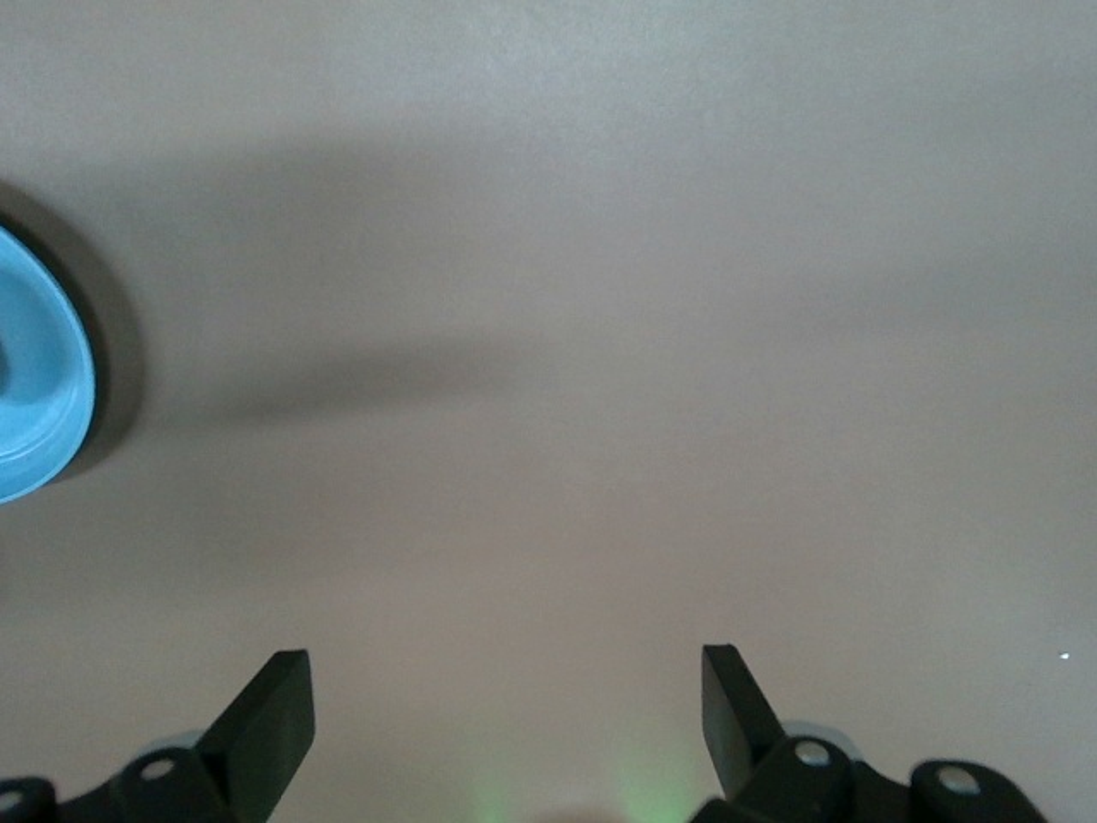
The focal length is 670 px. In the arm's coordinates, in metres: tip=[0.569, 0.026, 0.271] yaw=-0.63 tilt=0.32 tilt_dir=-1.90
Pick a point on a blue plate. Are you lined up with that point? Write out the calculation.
Blue plate: pixel (47, 372)
Where the gripper would land: (486, 330)
Offset right in the image ~ -0.257 m
Offset up in the image ~ -0.011 m
Image right, in the arm's axes = (cos(yaw), sin(yaw)) = (cos(-0.63), sin(-0.63)) = (0.808, -0.589)
Image up, in the arm's axes = (-sin(yaw), cos(yaw)) = (0.589, 0.808)
Move = offset right * image right + offset up * image up = -0.257 * (0.808, -0.589) + (-0.011) * (0.589, 0.808) = (-0.214, 0.142) m
Target = tip + move = (0.569, 0.026) + (-0.214, 0.142) = (0.355, 0.168) m
Length of the move = sqrt((-0.214)**2 + 0.142**2) = 0.257 m
Lined up (within 0.02 m)? 0.257 >= 0.02, so no
